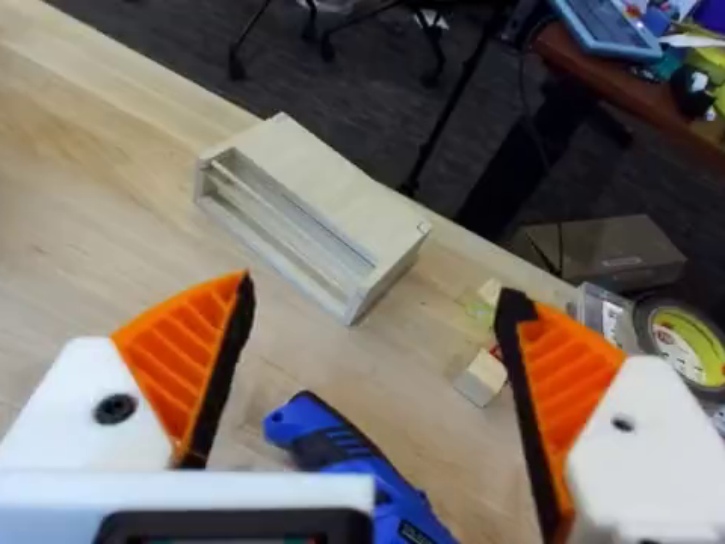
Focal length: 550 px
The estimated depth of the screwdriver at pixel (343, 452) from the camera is 33.5 cm.
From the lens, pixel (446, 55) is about 266.4 cm away.
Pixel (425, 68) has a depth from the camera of 249.9 cm.
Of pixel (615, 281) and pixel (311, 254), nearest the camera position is pixel (311, 254).
